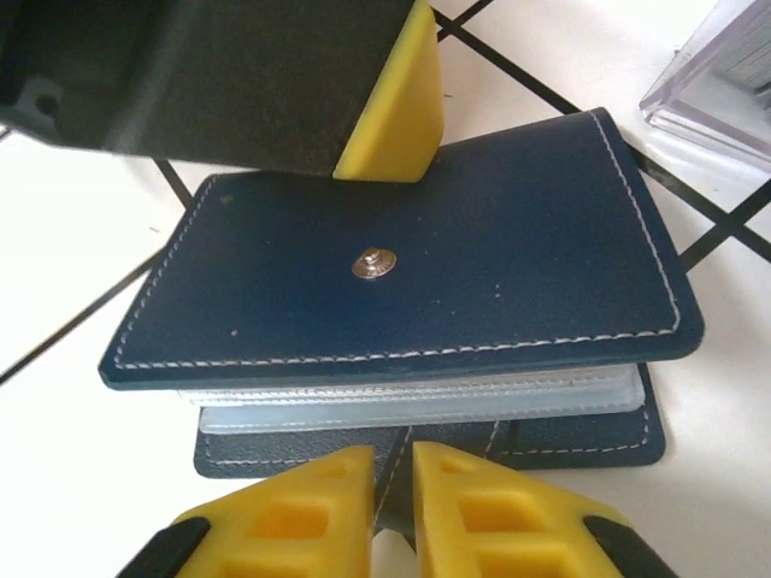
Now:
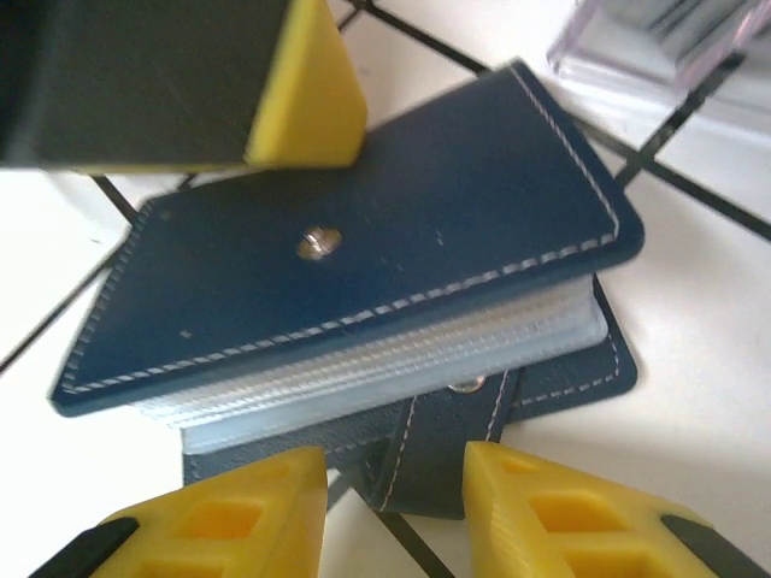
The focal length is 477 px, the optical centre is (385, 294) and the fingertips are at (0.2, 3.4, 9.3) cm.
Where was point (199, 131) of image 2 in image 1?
[294, 140]
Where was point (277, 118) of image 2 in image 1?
[370, 140]
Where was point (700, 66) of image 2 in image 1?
out of view
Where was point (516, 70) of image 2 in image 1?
[599, 120]
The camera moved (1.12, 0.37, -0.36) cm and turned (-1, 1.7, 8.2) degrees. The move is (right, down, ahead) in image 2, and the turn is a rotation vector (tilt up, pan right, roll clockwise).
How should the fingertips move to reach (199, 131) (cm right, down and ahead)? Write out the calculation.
In image 1: (294, 140)
Lens distortion: small
With the camera's turn undone = (294, 140) rotated by (1, -1.7, -8.2) degrees = (257, 145)
Parallax in x = 257 - 199 = 58 px
Pixels from centre = 257 - 385 = -128 px
Depth = (focal length * move right - pixels from centre * move ahead) / parallax = (477 * 1.12 - (-128) * (-0.36)) / 58 = (534.24 - 46.08) / 58 = 488.16 / 58 = 8.4 cm
Right of the camera = (x - centre x) * depth / focal length = (199 - 385) * 8.4 / 477 = -3.3 cm
Down from the camera = (y - centre y) * depth / focal length = (131 - 294) * 8.4 / 477 = -2.9 cm
Offset = (right, down, depth) - fingertips = (-3.3, -2.9, 8.4) - (0.2, 3.4, 9.3) = (-3.5, -6.3, -0.9) cm
Between the fingers? no
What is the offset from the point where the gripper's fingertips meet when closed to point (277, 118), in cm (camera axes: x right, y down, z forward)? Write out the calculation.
In image 1: (370, 140)
Lens distortion: small
With the camera's turn undone = (370, 140) rotated by (1, -1.7, -8.2) degrees = (333, 135)
Parallax in x = 333 - 277 = 56 px
Pixels from centre = 333 - 385 = -52 px
Depth = (focal length * move right - pixels from centre * move ahead) / parallax = (477 * 1.12 - (-52) * (-0.36)) / 56 = (534.24 - 18.72) / 56 = 515.52 / 56 = 9.2 cm
Right of the camera = (x - centre x) * depth / focal length = (277 - 385) * 9.2 / 477 = -2.1 cm
Down from the camera = (y - centre y) * depth / focal length = (118 - 294) * 9.2 / 477 = -3.4 cm
Offset = (right, down, depth) - fingertips = (-2.1, -3.4, 9.2) - (0.2, 3.4, 9.3) = (-2.3, -6.8, -0.1) cm
Between the fingers? no
